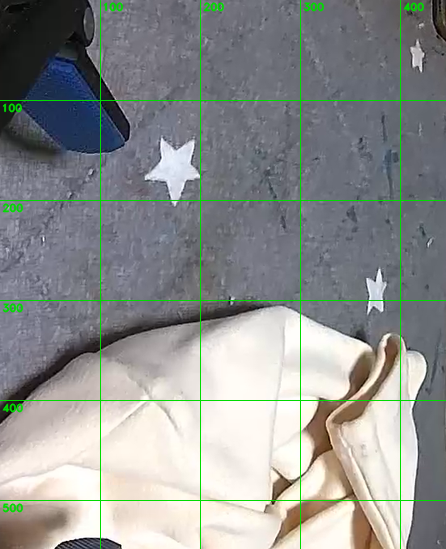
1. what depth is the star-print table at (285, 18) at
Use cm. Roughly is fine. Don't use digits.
Twenty-five centimetres
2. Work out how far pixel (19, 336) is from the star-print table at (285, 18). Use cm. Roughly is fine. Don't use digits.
Eighteen centimetres
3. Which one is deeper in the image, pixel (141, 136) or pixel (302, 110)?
Pixel (302, 110)
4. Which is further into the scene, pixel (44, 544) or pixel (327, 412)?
Pixel (327, 412)
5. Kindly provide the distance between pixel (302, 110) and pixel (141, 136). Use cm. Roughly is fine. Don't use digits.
Nine centimetres
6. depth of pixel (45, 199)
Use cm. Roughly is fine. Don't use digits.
Eighteen centimetres
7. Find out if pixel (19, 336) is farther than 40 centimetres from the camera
Nope
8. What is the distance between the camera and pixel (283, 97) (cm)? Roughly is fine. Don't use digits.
Twenty-five centimetres
